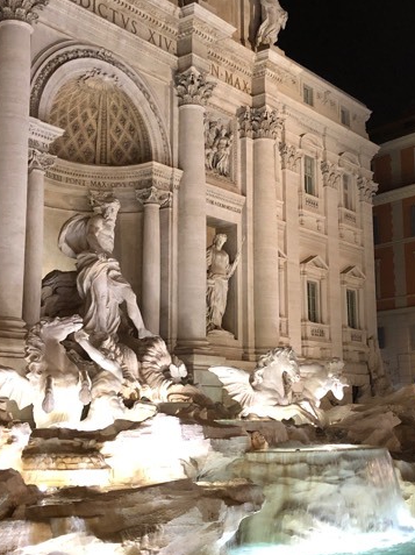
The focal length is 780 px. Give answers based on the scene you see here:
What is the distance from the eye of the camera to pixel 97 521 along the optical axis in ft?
26.6

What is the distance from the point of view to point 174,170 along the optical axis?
17.5 m

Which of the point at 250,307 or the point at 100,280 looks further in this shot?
the point at 250,307

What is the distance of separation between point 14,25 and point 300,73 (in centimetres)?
1071

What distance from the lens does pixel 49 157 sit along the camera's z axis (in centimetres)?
1488

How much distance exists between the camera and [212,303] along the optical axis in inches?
747

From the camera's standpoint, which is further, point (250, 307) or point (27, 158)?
point (250, 307)

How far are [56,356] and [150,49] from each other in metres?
8.53

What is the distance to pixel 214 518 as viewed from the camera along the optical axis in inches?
347

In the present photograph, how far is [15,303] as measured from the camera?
1325 centimetres

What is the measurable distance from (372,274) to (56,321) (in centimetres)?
1534

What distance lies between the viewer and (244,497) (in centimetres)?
938

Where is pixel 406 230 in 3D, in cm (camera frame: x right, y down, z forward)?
(779, -182, 3025)

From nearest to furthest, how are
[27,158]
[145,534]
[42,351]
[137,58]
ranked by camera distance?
1. [145,534]
2. [42,351]
3. [27,158]
4. [137,58]

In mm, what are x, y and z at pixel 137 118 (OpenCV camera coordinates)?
(-1545, -3547, 17512)

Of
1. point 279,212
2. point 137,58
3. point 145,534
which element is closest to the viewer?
point 145,534

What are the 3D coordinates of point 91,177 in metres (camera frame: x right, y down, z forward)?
(-2.58, -2.23, 17.60)

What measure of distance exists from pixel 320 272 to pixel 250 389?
841 centimetres

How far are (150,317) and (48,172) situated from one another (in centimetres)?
377

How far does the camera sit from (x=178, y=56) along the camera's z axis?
18.2 meters

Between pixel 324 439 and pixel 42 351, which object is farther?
pixel 324 439

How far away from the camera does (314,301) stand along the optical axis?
75.2ft

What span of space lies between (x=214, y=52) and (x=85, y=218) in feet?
20.5
